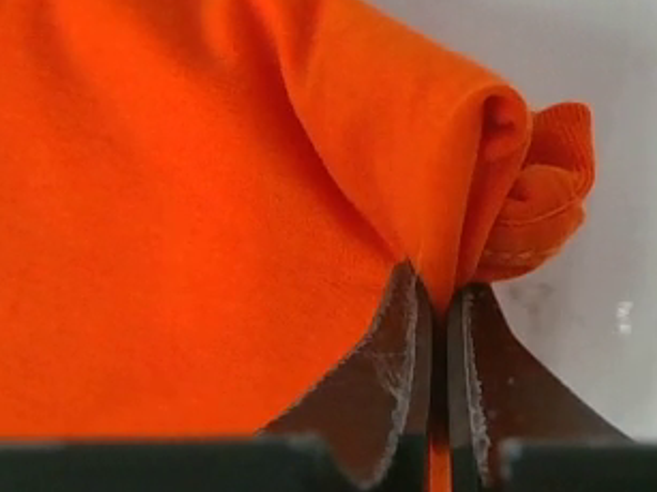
Find the real distance, not the image one, between the surface at (240,313) and the surface at (238,381). Answer in millimeters. Roughly is fine. 16
Find the real distance, not the image one, between the surface at (287,131) and the surface at (22,401). Answer in millimeters. Roughly is fine. 94
Find the real distance, not the image one, between the surface at (450,381) and the surface at (54,351). Answer in millimeters. Roughly is fine. 132
How far into the scene is the surface at (287,131), counting from the camera? Answer in millimeters. Roughly is fine. 173
Distance of the surface at (54,351) from the lens? Answer in millimeters. Roughly is fine. 206
What depth would a depth sensor at the camera report for the surface at (3,347)? Answer in millimeters. Roughly is fine. 211
Quick one: the surface at (450,381) nearer the lens than the surface at (22,401)? Yes or no? yes
